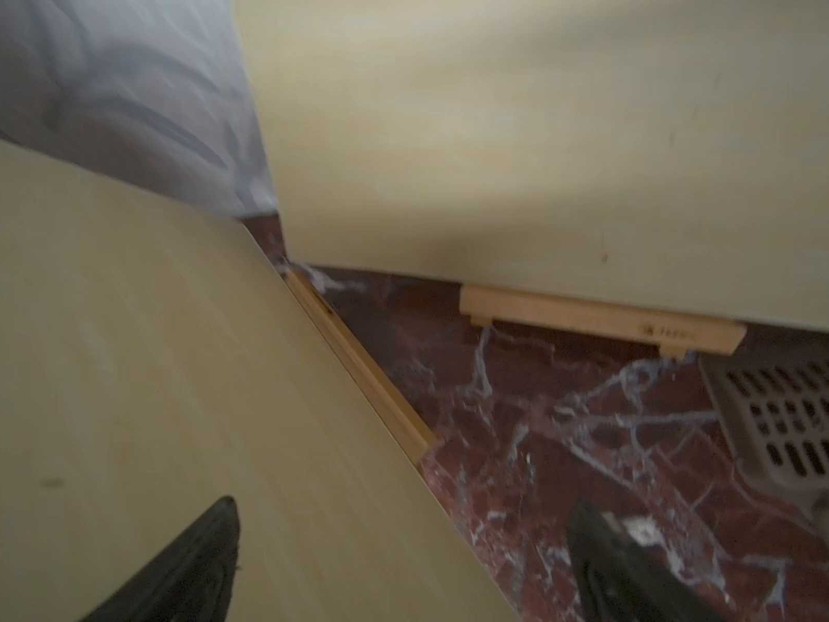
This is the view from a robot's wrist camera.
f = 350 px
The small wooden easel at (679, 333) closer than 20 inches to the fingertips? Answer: Yes.
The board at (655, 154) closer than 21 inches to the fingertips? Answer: Yes.
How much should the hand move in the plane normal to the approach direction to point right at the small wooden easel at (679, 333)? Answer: Right 7.9 inches, down 1.5 inches.
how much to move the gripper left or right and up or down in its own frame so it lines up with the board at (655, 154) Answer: Right 5.9 inches, up 2.9 inches.
